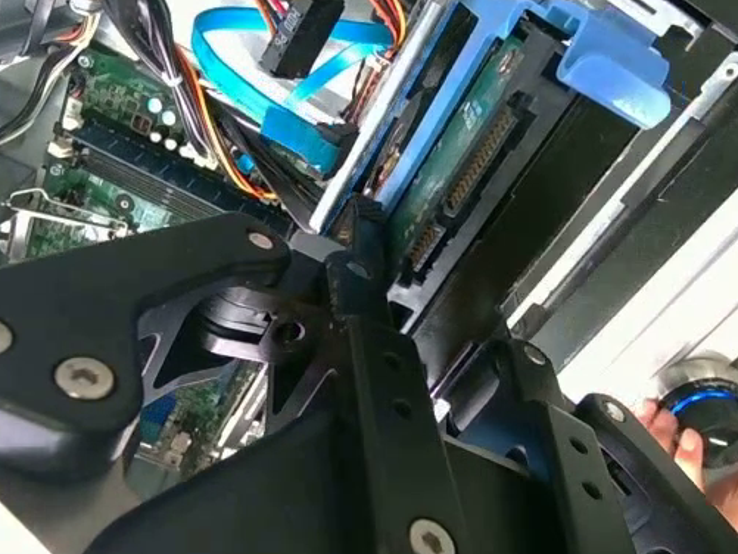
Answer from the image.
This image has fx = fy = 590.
the round black-and-blue knob at (698, 401) range from camera	40.1 cm.
pixel (36, 165) z-depth	36.6 cm.
d(the round black-and-blue knob at (698, 401), pixel (106, 267))	42.5 cm.
pixel (454, 111)–pixel (380, 472) distance	9.7 cm.
pixel (454, 111) distance from lens	14.1 cm.
